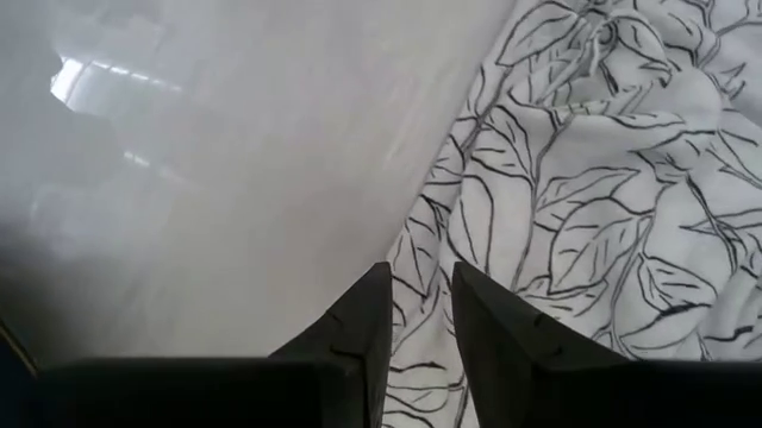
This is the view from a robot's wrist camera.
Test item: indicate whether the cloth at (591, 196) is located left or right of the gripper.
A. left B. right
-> B
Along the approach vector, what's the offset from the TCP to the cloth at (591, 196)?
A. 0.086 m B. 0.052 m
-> A
